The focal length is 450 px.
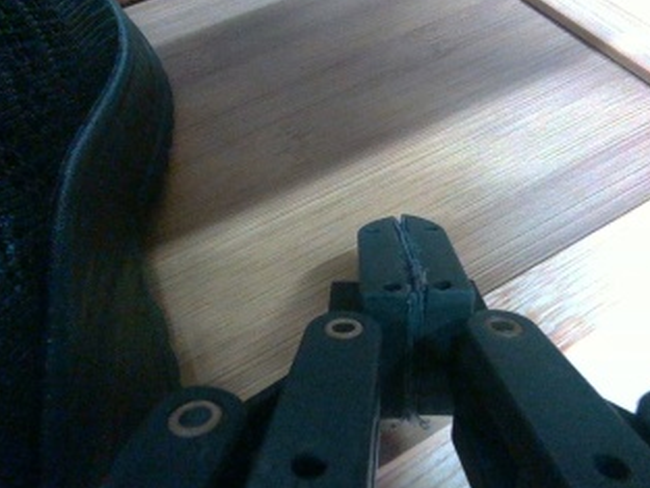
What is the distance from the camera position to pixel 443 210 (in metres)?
0.125

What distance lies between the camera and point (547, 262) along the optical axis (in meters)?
0.106

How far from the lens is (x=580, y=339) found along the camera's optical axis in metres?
0.097

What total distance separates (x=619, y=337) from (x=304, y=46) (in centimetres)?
14.3

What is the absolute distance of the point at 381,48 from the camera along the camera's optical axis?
16.6 centimetres

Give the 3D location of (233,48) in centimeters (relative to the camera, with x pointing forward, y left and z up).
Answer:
(17.7, 3.5, 7.6)

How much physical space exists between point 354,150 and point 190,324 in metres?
0.071

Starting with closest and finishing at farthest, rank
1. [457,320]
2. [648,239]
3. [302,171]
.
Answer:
[457,320], [648,239], [302,171]

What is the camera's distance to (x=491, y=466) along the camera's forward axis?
62 mm

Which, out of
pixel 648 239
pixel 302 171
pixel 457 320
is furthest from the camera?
pixel 302 171

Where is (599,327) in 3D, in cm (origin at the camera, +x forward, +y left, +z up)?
(9.7, -6.2, -1.9)

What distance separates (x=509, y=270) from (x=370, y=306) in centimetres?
5.5

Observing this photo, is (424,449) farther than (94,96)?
No

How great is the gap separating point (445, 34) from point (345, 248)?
0.323 feet

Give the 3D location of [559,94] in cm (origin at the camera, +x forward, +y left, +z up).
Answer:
(14.2, -7.7, 4.9)

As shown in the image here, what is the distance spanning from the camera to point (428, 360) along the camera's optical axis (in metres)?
0.078

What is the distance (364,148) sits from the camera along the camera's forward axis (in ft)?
0.466

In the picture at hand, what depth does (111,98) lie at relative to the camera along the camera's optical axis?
121mm

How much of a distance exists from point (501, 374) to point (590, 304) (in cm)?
5.6

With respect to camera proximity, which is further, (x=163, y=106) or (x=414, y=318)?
(x=163, y=106)

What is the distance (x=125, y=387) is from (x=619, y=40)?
0.579 ft

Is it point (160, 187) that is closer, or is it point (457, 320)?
point (457, 320)

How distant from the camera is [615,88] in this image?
0.459 feet
